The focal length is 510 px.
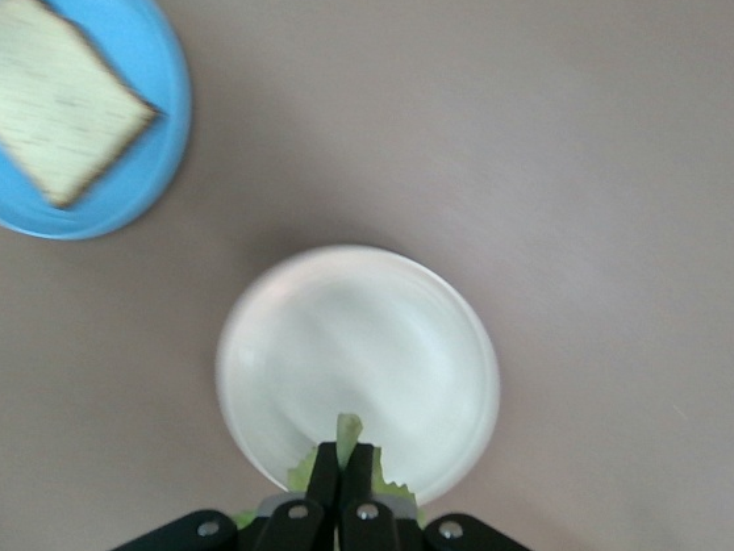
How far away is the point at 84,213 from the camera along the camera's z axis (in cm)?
37.9

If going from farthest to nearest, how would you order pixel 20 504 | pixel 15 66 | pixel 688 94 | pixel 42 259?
pixel 20 504
pixel 42 259
pixel 15 66
pixel 688 94

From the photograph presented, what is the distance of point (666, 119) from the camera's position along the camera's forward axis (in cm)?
34.1

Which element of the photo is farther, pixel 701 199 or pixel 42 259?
pixel 42 259

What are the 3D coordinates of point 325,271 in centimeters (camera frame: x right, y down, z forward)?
(-2.9, -0.3, 36.2)

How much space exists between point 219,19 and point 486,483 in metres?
0.396

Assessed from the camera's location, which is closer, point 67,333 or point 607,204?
point 607,204

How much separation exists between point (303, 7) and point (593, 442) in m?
0.380

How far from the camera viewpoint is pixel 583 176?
0.351 m

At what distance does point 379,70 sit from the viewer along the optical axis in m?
0.359

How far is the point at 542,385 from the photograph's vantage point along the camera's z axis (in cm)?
37.2

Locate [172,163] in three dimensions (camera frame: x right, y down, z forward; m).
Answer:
(-0.140, -0.081, 0.374)

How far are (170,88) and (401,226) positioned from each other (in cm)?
18.7

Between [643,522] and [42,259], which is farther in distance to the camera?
[42,259]

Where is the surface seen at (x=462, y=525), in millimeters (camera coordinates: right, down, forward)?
(21, 54, 107)

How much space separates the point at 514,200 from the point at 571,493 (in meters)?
0.227

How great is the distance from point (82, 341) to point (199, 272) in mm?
116

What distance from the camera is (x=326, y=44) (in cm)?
36.1

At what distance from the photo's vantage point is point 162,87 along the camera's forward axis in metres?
0.363

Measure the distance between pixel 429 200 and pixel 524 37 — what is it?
0.126 m

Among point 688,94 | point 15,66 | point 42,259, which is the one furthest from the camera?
point 42,259

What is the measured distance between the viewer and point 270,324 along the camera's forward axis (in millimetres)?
376

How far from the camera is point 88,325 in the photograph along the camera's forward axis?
0.408 meters
